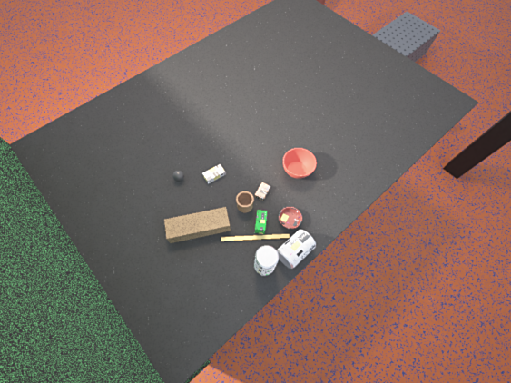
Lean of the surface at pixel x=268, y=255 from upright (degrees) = 90
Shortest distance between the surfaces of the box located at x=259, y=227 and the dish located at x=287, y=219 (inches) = 1.7
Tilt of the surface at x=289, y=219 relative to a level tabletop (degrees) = 0
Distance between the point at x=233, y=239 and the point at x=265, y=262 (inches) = 7.2
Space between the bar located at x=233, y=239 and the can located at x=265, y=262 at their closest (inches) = 2.2
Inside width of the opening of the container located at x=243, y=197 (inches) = 1.9
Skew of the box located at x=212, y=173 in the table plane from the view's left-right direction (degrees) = 33
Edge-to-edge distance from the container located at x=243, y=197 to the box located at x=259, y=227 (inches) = 1.0
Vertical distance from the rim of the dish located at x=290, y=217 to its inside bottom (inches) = 0.8
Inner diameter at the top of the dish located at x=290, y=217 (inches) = 2.9
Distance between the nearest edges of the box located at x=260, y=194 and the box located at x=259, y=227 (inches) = 2.2
